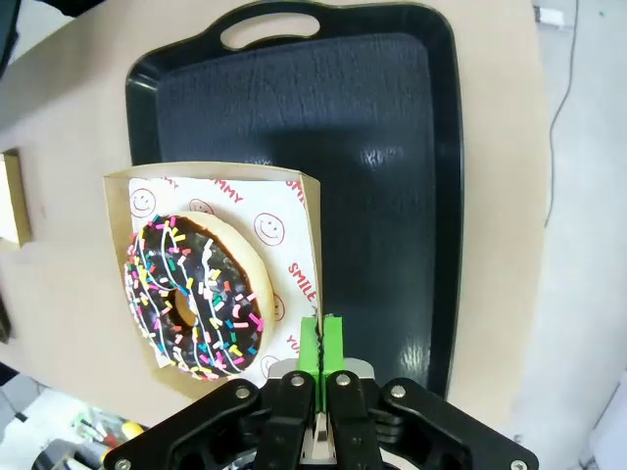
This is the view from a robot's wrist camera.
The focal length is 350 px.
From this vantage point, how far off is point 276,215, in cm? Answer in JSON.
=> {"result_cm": 14.7}
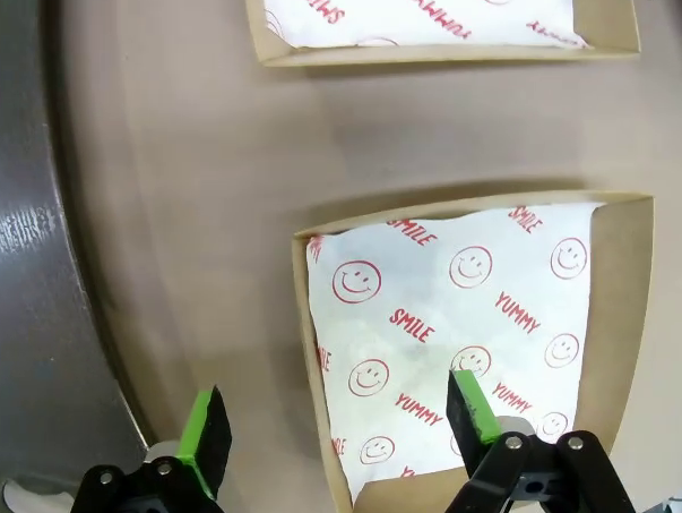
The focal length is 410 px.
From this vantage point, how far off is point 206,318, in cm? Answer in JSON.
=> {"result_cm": 16.1}
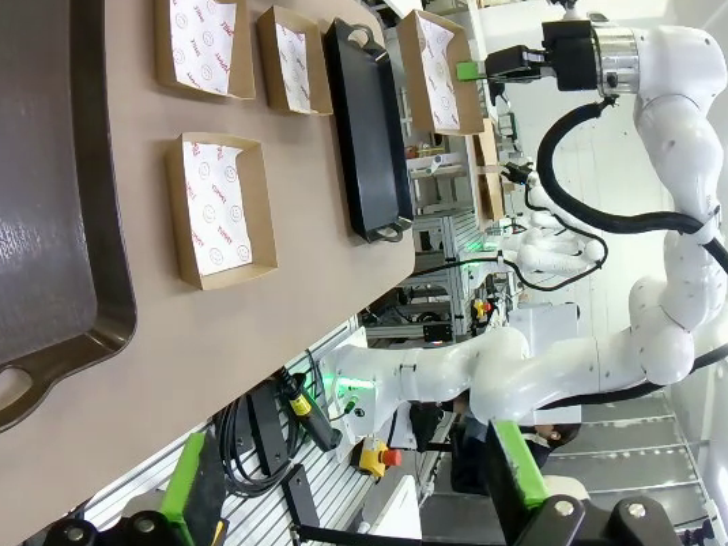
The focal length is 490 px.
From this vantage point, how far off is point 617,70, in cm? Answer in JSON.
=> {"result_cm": 49.8}
